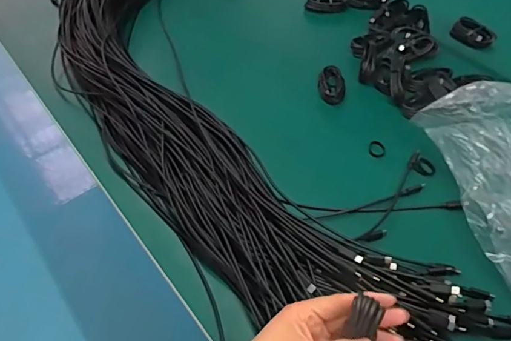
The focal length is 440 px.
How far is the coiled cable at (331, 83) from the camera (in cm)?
72.8
